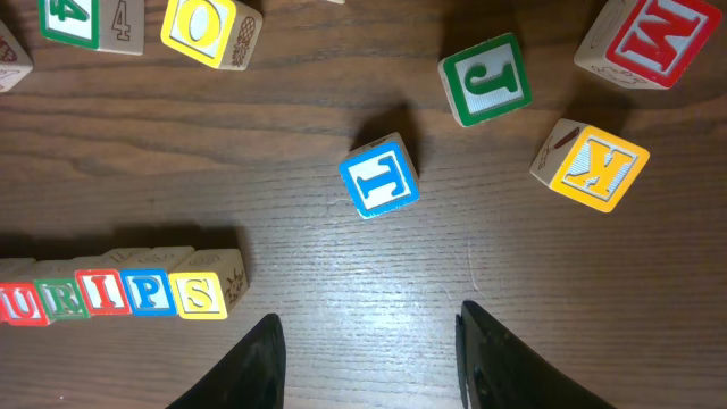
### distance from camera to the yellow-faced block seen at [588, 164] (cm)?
about 15.6 centimeters

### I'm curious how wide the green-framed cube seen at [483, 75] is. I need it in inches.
about 1.3 inches

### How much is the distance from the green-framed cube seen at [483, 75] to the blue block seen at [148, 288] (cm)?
about 20.6 centimeters

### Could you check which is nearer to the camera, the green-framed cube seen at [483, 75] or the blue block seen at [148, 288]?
the green-framed cube

